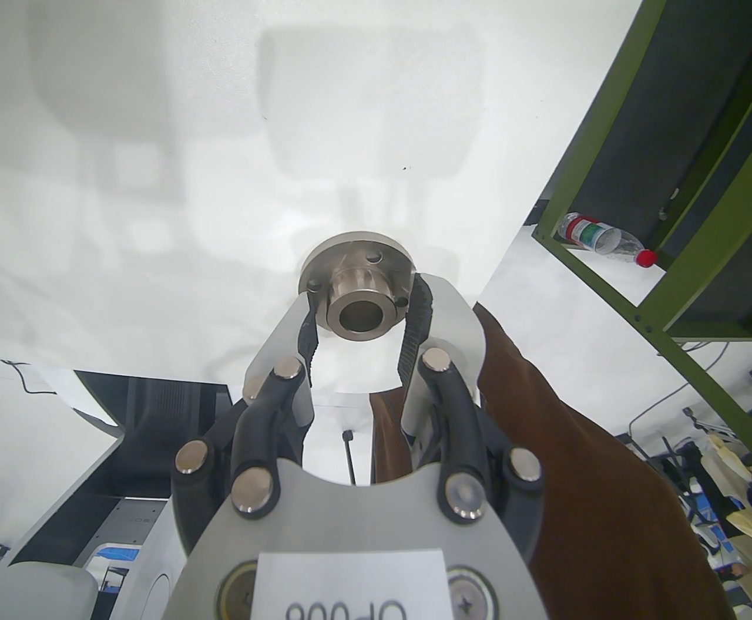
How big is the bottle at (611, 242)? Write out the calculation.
Actual size: about 21.6 cm
Edge pixels: (561, 223), (656, 259)
Size in the image = sqrt((656 - 561)^2 + (259 - 223)^2) = 102 px
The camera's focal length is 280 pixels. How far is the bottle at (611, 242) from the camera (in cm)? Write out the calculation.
Depth = focal length * actual size / size in the image = 280 * 21.6 / 102 = 59.3 cm
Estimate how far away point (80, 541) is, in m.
0.453
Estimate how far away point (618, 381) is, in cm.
141.3
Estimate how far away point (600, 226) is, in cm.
59.3
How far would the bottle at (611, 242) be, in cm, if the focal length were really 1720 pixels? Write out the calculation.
Depth = focal length * actual size / size in the image = 1720 * 21.6 / 102 = 364.2 cm
